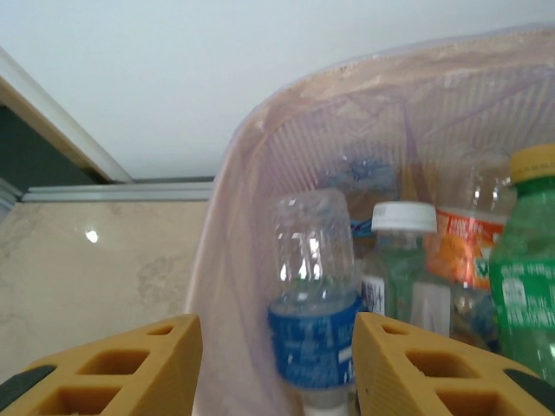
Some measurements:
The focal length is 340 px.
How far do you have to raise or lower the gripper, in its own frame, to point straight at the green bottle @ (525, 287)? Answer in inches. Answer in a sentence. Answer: In the end effector's frame, the vertical correction needed to align with the green bottle @ (525, 287) is 1.3 in down.
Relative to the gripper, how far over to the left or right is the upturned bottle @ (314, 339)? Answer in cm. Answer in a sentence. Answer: The off-center distance of the upturned bottle @ (314, 339) from the gripper centerline is 2.2 cm right.
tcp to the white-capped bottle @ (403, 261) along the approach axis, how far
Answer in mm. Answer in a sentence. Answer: Projected onto the approach axis, the distance from the fingertips to the white-capped bottle @ (403, 261) comes to 107 mm.
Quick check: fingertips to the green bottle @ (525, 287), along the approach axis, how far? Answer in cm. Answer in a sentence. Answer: The approach-axis offset between the TCP and the green bottle @ (525, 287) is 5.7 cm.
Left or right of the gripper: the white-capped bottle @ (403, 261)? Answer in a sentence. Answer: Relative to the end effector, the white-capped bottle @ (403, 261) falls on the right.
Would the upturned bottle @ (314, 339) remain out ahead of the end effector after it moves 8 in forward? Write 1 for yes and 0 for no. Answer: 0
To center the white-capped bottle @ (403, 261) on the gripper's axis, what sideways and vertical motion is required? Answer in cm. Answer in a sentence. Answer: The alignment correction needed for the white-capped bottle @ (403, 261) in the gripper's frame is 7.8 cm right and 5.5 cm down.
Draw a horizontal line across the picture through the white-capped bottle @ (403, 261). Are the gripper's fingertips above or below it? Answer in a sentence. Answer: In the picture, the gripper's fingertips are below the white-capped bottle @ (403, 261).
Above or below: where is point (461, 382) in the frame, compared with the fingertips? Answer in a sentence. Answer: Point (461, 382) appears below the fingertips in the frame.
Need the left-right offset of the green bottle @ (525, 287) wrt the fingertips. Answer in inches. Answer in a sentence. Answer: The side offset from the fingertips to the green bottle @ (525, 287) works out to 4.5 in right.
